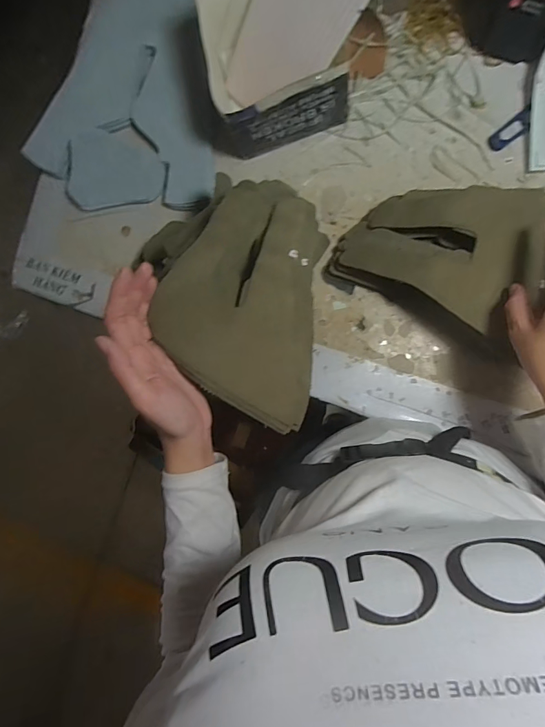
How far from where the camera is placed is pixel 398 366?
464 mm

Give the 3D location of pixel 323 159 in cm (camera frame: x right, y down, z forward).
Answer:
(5.9, -23.8, 48.8)

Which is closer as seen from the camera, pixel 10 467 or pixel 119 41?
pixel 119 41

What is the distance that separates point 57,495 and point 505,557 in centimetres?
211.1

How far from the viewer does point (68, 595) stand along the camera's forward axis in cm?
180.5

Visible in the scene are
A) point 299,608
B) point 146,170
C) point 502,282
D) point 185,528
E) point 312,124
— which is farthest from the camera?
point 146,170

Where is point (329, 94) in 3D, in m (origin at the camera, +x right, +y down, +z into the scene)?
(0.057, -0.269, 0.419)

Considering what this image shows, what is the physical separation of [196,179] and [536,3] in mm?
369

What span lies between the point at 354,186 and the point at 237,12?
0.689 ft

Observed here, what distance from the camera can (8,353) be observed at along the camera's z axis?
1714 mm

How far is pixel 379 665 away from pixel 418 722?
0.021 metres

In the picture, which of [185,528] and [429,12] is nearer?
[185,528]

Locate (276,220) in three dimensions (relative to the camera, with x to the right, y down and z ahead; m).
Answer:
(0.003, -0.126, 0.364)

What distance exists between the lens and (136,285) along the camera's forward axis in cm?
31.7

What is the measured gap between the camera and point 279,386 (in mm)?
344

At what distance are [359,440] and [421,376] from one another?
0.427 ft

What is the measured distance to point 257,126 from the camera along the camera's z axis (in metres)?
0.438

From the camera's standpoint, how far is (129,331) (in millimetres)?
319

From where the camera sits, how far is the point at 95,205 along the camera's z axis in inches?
20.66

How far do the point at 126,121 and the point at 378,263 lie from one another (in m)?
0.361

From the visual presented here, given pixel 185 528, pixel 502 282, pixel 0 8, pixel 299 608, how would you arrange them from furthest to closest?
pixel 0 8 > pixel 502 282 > pixel 185 528 > pixel 299 608

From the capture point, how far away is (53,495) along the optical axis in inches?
73.08

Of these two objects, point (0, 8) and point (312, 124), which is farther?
point (0, 8)
